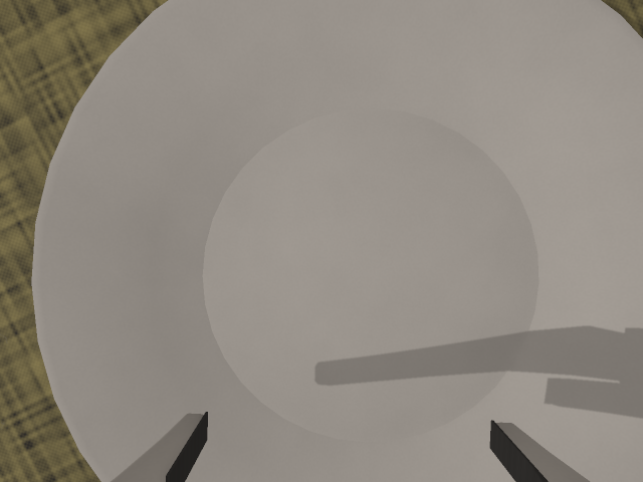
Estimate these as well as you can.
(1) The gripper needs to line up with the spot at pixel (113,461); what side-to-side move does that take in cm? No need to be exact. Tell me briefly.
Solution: 7 centimeters left, approximately.
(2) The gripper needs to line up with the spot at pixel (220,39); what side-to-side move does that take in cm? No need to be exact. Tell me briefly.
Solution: 4 centimeters left, approximately.
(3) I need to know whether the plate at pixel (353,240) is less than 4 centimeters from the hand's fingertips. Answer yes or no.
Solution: No
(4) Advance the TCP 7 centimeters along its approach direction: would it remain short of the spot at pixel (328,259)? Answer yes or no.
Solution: No
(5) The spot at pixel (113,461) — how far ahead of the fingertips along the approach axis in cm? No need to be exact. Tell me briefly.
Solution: 1 centimeter forward.
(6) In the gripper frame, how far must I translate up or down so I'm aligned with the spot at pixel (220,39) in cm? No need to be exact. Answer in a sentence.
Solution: Move 12 centimeters up.
